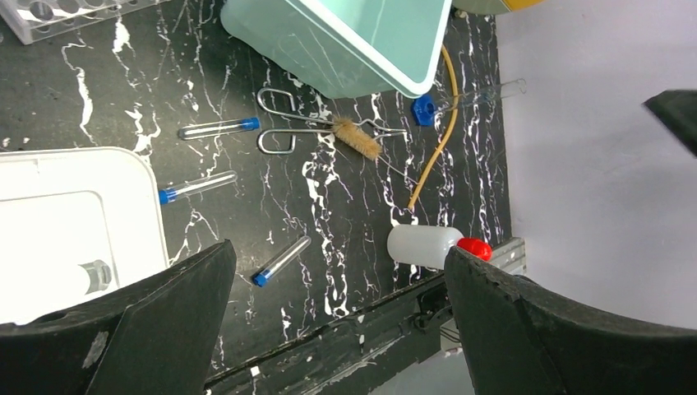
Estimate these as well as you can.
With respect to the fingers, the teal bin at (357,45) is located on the right.
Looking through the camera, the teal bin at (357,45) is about 307 mm away.
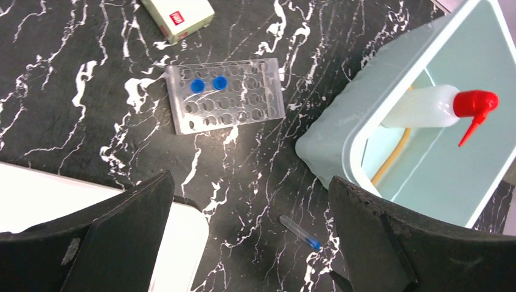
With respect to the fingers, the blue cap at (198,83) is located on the left.
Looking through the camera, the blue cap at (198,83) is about 243 mm away.
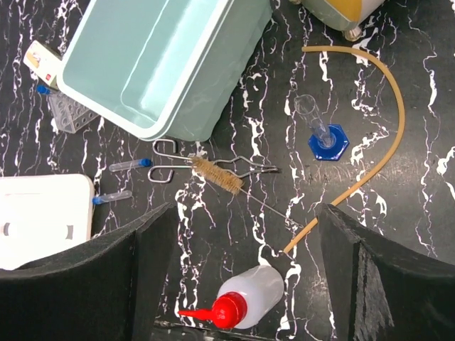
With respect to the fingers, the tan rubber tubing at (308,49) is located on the right.
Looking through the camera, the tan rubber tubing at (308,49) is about 464 mm away.
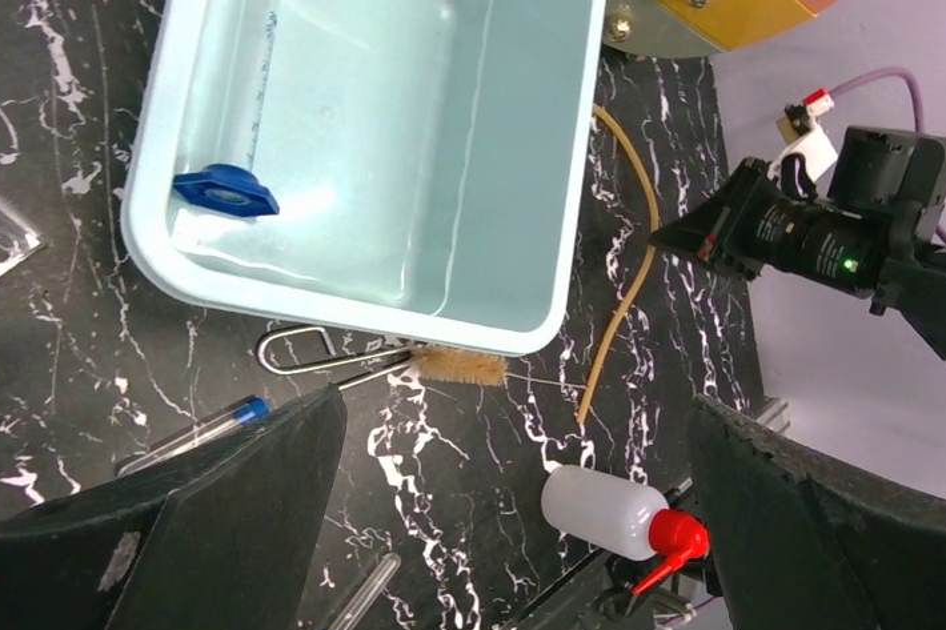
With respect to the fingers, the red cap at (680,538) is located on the right.
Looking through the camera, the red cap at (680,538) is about 424 mm away.
